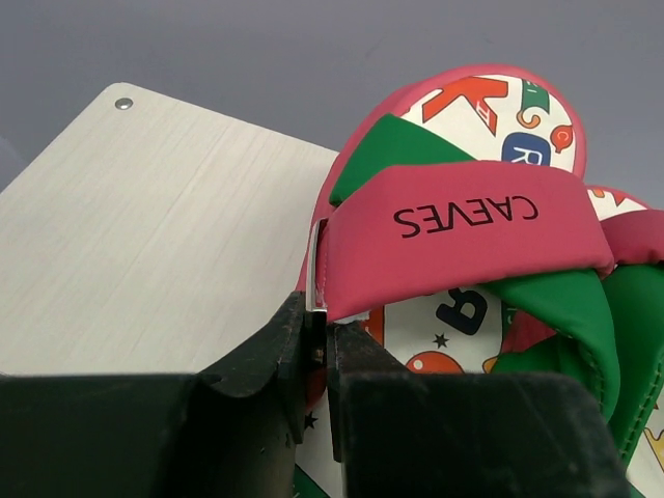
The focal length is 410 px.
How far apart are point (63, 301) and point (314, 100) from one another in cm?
25.3

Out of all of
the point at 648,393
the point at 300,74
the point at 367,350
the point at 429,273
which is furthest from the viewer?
the point at 300,74

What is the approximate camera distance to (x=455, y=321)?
0.158m

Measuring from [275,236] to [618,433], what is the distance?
7.26 inches

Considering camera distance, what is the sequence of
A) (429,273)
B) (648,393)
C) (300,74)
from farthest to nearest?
(300,74)
(648,393)
(429,273)

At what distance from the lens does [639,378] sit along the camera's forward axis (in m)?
0.138

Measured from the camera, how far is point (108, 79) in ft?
1.140

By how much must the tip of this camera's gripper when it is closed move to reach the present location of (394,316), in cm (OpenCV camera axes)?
(2.9, 0.8, 0.6)

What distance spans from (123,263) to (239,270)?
64 millimetres

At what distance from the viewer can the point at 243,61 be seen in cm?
32.9

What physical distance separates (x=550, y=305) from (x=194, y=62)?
0.325 m

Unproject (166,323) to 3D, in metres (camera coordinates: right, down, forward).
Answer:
(-0.088, 0.036, 0.211)

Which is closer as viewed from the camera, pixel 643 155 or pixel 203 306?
pixel 203 306

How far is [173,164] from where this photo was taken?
10.36 inches

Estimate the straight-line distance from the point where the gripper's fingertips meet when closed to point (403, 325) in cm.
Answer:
3.4

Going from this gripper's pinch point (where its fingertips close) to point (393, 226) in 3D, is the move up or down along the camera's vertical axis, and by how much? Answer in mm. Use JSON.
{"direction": "up", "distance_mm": 25}

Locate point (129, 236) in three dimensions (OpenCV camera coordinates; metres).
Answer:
(-0.119, -0.011, 0.234)

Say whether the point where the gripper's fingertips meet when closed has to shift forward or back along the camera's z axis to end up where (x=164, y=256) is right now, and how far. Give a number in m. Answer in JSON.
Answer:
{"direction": "forward", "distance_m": 0.080}

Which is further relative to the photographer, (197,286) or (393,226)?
(197,286)

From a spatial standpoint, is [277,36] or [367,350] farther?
[277,36]

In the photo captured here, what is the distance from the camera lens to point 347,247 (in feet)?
0.416

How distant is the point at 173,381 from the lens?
1.32 inches

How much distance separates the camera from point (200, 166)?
26.4 centimetres

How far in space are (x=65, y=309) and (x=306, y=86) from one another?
25.0cm

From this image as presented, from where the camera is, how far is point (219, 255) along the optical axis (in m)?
0.233

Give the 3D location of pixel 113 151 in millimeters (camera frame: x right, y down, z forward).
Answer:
(-145, -67, 264)
